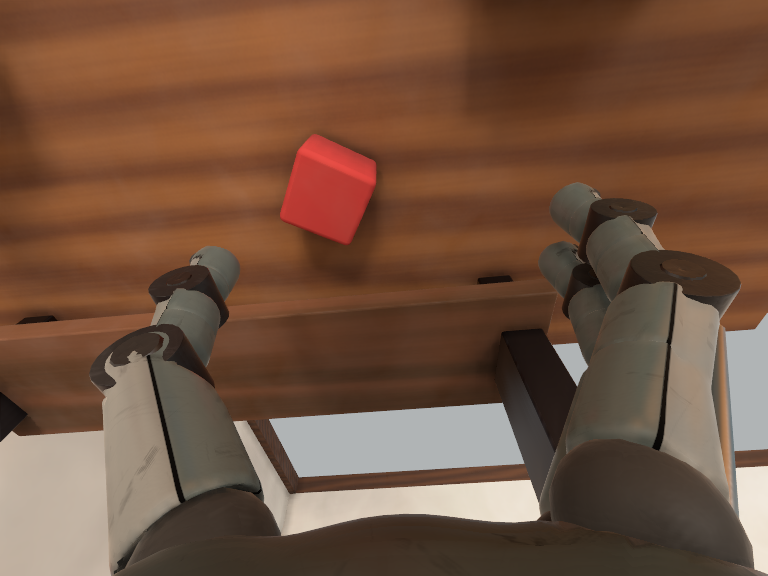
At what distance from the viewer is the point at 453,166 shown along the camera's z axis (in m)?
0.241

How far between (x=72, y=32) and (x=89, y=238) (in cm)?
14.8

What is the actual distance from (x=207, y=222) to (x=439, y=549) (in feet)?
0.943

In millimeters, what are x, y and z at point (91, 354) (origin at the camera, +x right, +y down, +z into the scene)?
(-222, 51, 247)

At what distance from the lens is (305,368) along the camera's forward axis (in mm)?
258

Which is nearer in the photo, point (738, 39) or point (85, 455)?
point (738, 39)

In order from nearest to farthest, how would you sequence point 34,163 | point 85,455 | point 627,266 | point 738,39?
point 627,266
point 738,39
point 34,163
point 85,455

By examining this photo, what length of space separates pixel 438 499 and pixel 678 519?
2.323 meters

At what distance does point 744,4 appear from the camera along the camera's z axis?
0.190 meters

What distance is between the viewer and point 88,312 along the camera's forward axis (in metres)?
0.317

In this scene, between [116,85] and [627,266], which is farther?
[116,85]

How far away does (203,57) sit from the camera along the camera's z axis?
0.662 feet

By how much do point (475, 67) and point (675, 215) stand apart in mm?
206

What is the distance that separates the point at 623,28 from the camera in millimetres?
196

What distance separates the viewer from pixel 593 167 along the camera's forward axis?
9.55 inches

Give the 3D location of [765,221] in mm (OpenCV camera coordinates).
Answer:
(316, -55, 269)

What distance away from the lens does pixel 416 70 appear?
207 millimetres

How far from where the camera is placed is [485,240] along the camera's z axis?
276mm

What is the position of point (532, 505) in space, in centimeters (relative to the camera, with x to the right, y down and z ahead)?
(86.4, 126.6, 189.1)

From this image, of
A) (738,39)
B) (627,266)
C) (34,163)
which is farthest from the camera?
(34,163)

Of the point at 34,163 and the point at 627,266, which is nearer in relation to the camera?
the point at 627,266

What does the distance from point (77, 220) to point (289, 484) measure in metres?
2.175

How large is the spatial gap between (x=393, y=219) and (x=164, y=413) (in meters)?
0.224
